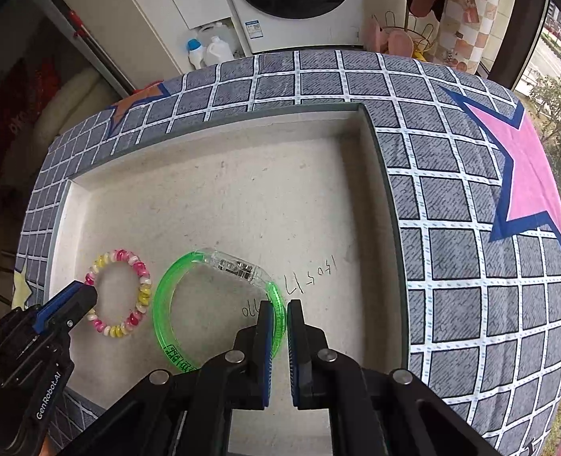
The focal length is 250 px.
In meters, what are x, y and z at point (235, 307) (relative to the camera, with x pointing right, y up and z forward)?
(-0.028, -0.048, 0.143)

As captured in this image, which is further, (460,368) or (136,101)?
(136,101)

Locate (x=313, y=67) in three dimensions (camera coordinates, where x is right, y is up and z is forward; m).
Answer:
(0.032, 0.160, 0.204)

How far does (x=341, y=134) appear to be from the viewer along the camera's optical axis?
6.52 inches

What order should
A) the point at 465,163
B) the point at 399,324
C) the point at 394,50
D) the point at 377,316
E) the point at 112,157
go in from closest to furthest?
the point at 399,324, the point at 377,316, the point at 465,163, the point at 112,157, the point at 394,50

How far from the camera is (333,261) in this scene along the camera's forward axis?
0.14 m

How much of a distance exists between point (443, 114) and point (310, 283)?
0.19 metres

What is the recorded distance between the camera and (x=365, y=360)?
0.391 feet

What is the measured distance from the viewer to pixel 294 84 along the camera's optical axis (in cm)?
20.2

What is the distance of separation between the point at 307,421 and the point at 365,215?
133mm

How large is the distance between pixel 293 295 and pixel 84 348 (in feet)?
0.68

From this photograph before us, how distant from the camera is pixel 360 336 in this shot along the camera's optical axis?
12.5 cm

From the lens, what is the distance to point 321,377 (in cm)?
6.6

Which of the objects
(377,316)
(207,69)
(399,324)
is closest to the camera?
(399,324)

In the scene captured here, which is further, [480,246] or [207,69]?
[207,69]

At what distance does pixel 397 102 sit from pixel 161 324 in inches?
9.75

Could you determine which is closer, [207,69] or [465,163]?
[465,163]

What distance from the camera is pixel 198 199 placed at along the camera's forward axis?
175mm

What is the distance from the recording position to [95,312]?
16.2 centimetres

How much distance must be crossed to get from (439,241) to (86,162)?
1.273ft

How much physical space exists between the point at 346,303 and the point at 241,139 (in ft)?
0.44

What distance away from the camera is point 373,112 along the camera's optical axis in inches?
6.97

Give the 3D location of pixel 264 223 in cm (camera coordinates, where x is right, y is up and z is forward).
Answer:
(-1.0, 0.3, 15.8)
